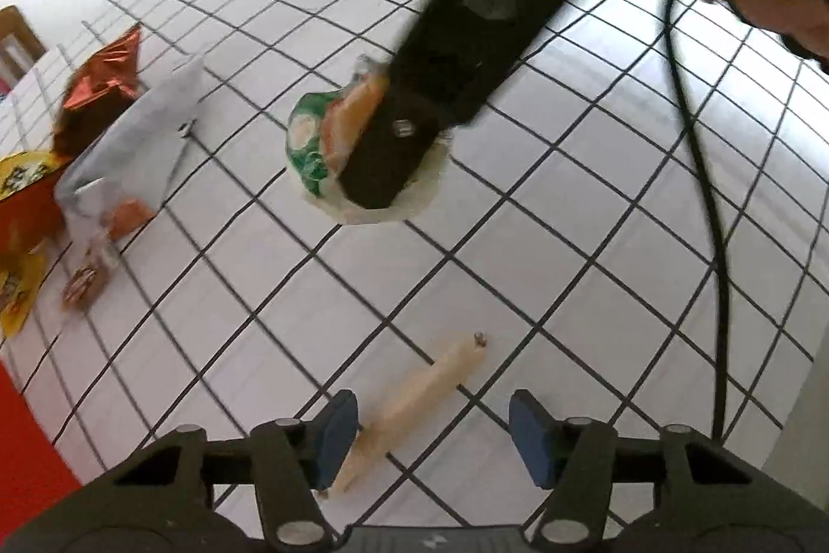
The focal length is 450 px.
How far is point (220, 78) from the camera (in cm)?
24.5
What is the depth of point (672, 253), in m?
0.184
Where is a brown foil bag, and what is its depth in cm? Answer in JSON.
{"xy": [101, 90], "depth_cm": 21.2}
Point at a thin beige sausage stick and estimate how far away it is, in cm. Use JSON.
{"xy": [423, 389], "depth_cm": 16.8}
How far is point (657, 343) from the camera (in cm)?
17.1
